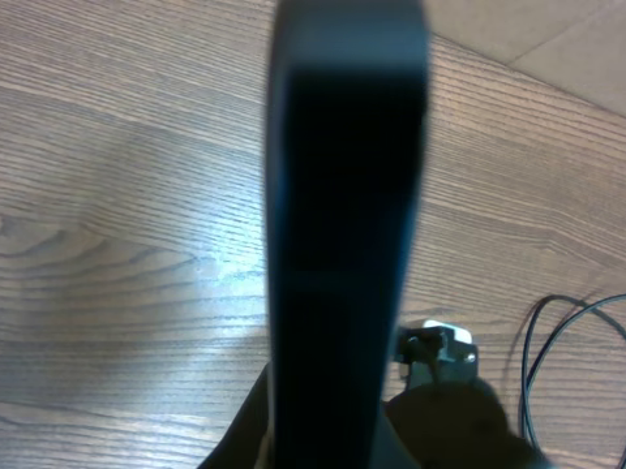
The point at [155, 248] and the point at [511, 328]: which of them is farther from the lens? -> The point at [511, 328].
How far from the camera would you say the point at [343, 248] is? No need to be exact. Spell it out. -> Five centimetres.
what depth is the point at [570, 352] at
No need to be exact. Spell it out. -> Forty-five centimetres.
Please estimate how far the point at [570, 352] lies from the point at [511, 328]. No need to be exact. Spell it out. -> Eight centimetres.
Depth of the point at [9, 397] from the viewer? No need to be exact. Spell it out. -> Twenty-eight centimetres.
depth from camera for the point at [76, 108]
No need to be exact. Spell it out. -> Thirty centimetres.
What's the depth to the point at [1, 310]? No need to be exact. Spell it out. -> Twenty-eight centimetres.
